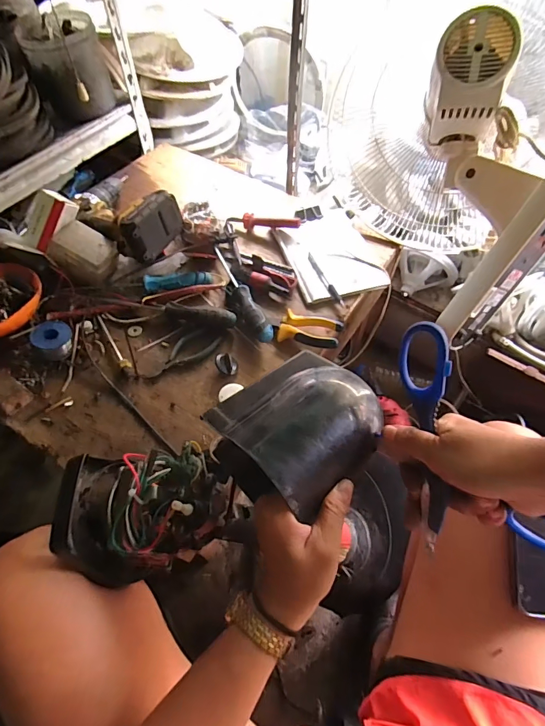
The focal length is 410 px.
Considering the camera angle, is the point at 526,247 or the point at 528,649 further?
the point at 526,247

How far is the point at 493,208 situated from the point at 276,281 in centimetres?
34.4

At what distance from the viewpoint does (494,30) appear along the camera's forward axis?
0.507 m

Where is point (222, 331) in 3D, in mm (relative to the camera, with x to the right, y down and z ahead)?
(-78, -50, 644)

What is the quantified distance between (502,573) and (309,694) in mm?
434

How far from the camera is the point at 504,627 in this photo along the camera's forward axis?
0.404 metres

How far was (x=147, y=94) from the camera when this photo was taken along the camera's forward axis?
3.056ft

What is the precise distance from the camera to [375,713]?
0.436 m

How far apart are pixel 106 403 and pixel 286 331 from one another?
0.283 meters

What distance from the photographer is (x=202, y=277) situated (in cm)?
68.1

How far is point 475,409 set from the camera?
0.829 meters

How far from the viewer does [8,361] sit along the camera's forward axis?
61.0 cm

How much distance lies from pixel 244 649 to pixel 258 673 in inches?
0.70

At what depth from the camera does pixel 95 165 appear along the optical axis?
37.48 inches

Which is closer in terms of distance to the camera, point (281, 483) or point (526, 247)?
point (281, 483)

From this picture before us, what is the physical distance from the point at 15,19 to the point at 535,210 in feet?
3.094

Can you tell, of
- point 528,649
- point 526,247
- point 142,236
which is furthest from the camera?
point 142,236

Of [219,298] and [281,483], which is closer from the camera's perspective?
[281,483]

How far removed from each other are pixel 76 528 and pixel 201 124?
994 millimetres

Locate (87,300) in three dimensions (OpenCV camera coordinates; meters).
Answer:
(-0.300, -0.101, 0.663)

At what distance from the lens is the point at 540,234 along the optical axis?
0.537 m

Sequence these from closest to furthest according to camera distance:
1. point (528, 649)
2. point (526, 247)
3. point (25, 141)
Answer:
point (528, 649) → point (526, 247) → point (25, 141)

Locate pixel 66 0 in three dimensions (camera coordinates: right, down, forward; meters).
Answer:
(-0.455, -0.799, 0.902)
